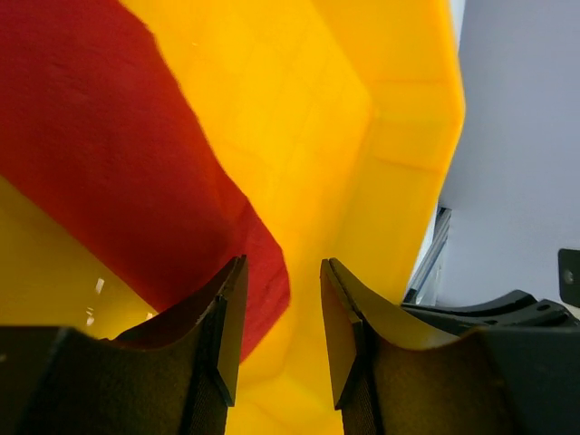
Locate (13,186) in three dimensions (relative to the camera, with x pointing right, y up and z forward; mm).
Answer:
(-74, 9, 94)

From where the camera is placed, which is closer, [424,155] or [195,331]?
[195,331]

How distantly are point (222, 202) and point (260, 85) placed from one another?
60 millimetres

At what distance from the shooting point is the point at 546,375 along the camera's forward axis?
1.23 inches

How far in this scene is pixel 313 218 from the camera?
0.23 metres

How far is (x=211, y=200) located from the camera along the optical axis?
131 millimetres

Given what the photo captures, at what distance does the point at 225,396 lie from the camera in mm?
98

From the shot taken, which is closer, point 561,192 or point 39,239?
point 39,239

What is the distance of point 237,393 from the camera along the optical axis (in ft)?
0.71

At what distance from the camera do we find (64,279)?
11.3 cm

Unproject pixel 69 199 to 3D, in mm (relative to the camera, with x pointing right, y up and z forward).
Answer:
(-61, 5, 97)

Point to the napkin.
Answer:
(109, 163)

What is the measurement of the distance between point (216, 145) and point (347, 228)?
0.13 m

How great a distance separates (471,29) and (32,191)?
58.4 centimetres

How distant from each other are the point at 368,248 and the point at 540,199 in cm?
50.9

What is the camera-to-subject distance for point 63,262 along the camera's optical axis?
111 millimetres

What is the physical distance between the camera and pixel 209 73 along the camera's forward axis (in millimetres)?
136

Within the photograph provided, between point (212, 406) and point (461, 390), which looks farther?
point (212, 406)
